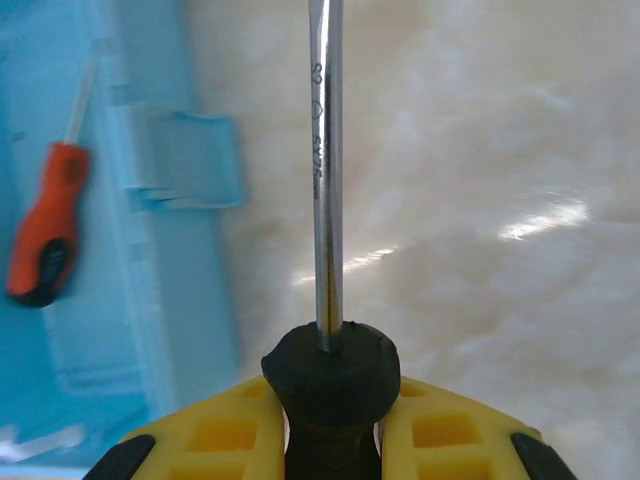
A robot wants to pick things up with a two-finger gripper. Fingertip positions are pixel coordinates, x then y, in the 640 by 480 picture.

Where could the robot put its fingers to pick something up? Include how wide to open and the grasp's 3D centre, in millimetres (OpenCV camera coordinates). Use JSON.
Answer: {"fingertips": [[35, 179], [102, 272]], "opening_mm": 75, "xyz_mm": [-154, -12, 239]}

